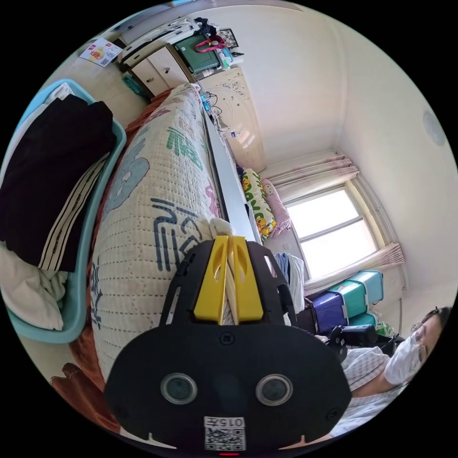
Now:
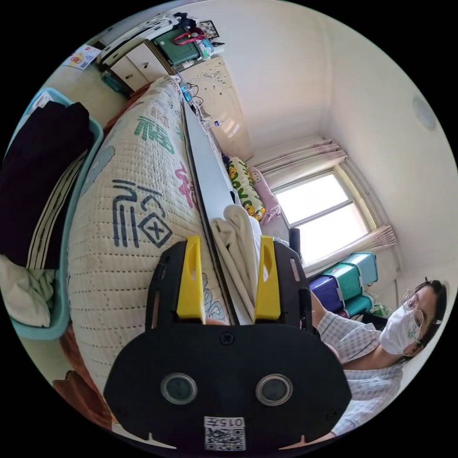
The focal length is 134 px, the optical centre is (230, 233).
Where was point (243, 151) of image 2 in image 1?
[257, 163]
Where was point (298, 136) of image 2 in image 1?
[311, 150]
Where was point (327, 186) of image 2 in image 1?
[338, 202]
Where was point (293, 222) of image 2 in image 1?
[302, 236]
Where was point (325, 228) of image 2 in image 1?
[334, 244]
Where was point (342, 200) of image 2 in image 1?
[352, 216]
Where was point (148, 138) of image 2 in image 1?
[180, 153]
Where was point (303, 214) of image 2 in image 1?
[313, 229]
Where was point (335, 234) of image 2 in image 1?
[344, 250]
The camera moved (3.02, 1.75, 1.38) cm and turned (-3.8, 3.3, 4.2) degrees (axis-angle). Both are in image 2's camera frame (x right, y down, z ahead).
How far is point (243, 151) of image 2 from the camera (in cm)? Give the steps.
In image 1: (257, 163)
Lens distortion: too large to triangulate
Estimated depth ≈ 229.1 cm
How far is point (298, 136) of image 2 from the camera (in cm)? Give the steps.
In image 1: (311, 150)
Lens distortion: too large to triangulate
Estimated depth ≈ 215.4 cm
